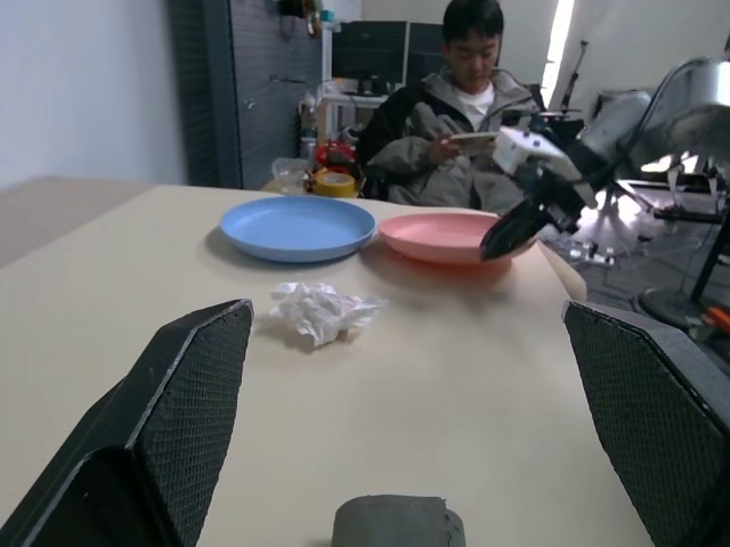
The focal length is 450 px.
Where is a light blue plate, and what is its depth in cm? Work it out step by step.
Position in the image: (338, 233)
Endpoints: (222, 230), (373, 230)
Size in pixels = 373 - 222 = 151 px
Actual size ≈ 18.7 cm
Depth = focal length * actual size / size in pixels = 450 * 18.7 / 151 = 55.7 cm
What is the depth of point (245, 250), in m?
0.50
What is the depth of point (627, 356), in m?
0.08
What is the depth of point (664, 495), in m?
0.07
